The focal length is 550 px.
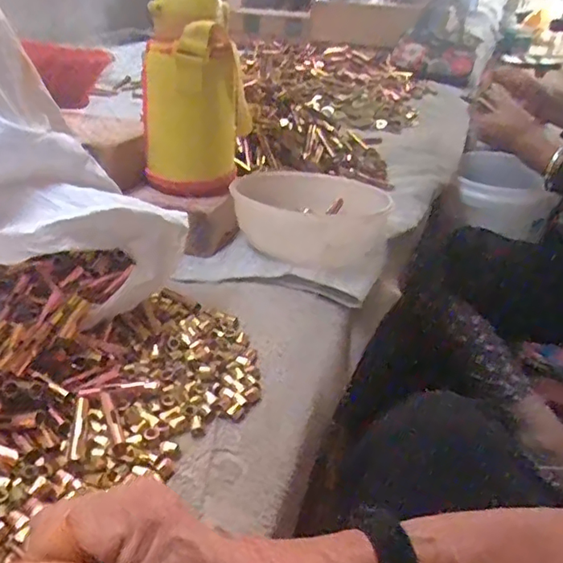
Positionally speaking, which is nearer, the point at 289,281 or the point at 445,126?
the point at 289,281

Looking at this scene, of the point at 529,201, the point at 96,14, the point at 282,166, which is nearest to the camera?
the point at 282,166

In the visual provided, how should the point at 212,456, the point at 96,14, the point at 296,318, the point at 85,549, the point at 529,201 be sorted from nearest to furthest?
the point at 85,549 < the point at 212,456 < the point at 296,318 < the point at 529,201 < the point at 96,14

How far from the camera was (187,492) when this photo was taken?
329 mm

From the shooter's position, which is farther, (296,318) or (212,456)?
(296,318)

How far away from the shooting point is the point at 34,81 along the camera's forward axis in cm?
45.7

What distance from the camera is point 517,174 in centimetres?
95.2

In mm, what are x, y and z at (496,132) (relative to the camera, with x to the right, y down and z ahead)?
(328, -228, 841)

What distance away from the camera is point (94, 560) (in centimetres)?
22.1

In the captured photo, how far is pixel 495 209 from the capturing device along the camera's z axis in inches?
34.20

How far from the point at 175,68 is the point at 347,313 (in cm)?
26.4

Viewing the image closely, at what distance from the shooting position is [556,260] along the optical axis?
852mm

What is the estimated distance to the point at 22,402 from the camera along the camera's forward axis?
34.4cm

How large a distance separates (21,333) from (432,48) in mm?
1005

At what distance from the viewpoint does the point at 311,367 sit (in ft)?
1.415

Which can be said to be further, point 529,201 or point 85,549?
point 529,201

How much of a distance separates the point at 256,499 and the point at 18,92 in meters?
0.358

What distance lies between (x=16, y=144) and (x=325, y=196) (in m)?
0.302

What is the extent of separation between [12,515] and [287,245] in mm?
293

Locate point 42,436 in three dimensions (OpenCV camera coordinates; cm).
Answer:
(-15.0, 9.7, 34.5)

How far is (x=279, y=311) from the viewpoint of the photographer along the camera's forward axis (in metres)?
0.464

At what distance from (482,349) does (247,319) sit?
534 mm

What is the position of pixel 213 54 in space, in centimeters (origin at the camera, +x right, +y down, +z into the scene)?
(-6.0, -20.1, 48.8)
